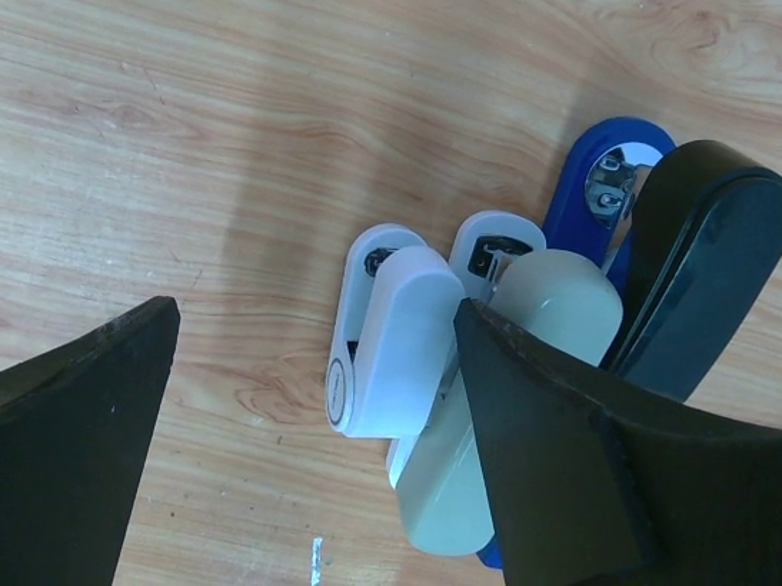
Question: Is the gripper lined up with the stapler at (x=662, y=239) to within 2 inches? Write 1 for yes and 0 for no.
Answer: 0

Question: i need the depth for the stapler at (x=662, y=239)
Use inches.
Answer: 5.3 inches.

